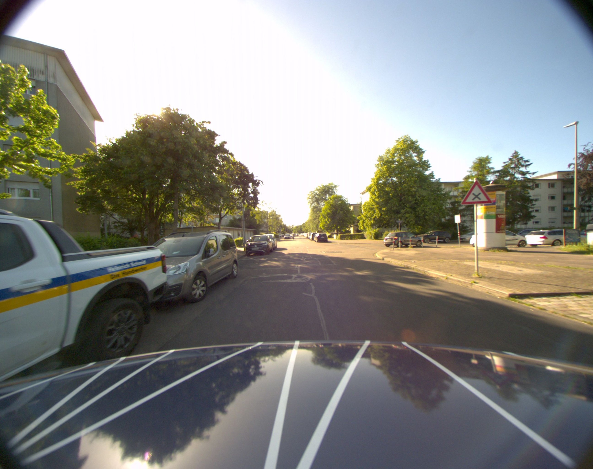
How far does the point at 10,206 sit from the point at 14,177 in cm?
1436

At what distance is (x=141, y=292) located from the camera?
3.04 m

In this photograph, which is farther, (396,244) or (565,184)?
(565,184)

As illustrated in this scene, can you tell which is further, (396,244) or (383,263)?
(396,244)

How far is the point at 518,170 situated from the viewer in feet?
134

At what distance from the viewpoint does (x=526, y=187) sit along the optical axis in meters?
40.2

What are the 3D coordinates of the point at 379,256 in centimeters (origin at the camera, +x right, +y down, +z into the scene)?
(504, 123, 1281)

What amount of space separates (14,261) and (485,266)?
1197 centimetres

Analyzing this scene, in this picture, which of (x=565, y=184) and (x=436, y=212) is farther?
(x=565, y=184)

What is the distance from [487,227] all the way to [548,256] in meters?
3.13

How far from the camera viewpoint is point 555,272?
688 cm

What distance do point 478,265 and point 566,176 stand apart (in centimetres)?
7324

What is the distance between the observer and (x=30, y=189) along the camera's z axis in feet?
52.7

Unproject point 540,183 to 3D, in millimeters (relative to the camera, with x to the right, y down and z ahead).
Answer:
(54458, -11991, 46739)

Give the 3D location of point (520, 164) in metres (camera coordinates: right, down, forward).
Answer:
(43.72, -14.04, 40.82)

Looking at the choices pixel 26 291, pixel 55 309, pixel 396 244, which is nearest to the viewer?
pixel 26 291

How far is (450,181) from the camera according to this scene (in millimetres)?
46401

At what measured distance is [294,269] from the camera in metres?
9.98

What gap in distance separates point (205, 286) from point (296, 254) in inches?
423

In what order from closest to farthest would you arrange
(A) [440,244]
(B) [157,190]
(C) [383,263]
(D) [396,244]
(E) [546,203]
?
(C) [383,263] → (B) [157,190] → (D) [396,244] → (A) [440,244] → (E) [546,203]

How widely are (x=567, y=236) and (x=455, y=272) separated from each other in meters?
14.1

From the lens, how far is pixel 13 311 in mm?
1679

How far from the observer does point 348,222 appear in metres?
50.7
